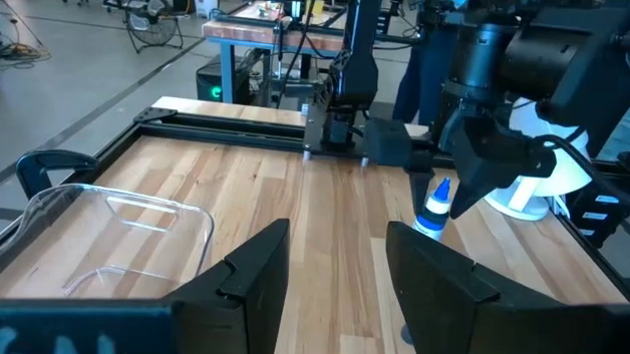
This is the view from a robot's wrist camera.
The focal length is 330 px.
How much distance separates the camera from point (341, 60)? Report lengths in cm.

52.0

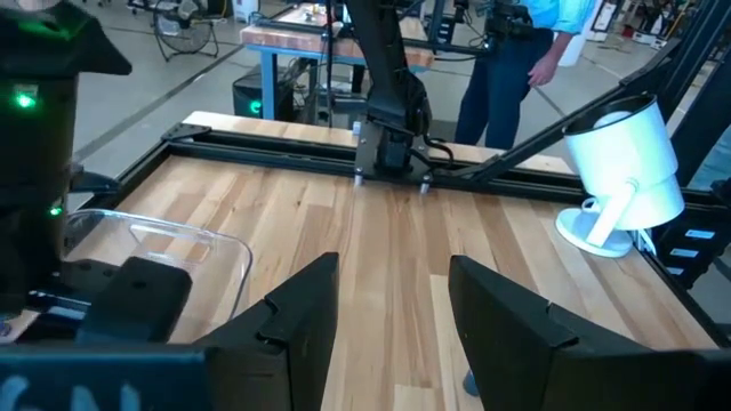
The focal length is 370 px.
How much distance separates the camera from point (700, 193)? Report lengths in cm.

67.3

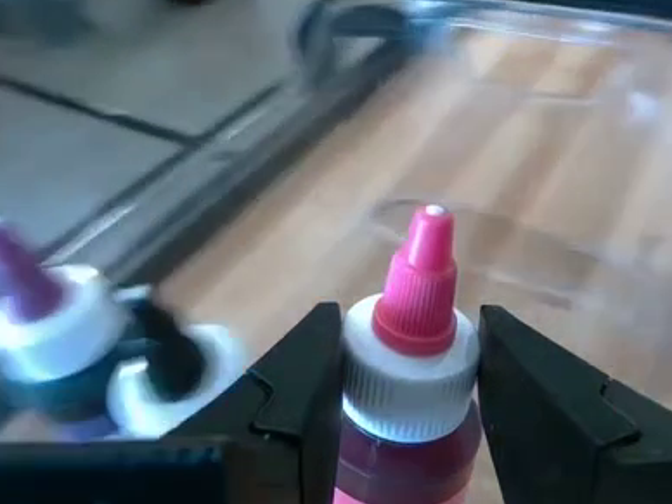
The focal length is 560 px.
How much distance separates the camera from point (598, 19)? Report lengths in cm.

44.8

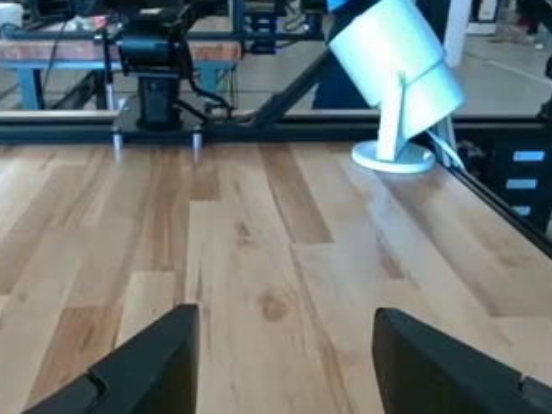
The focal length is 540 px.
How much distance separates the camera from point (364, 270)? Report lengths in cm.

45.2

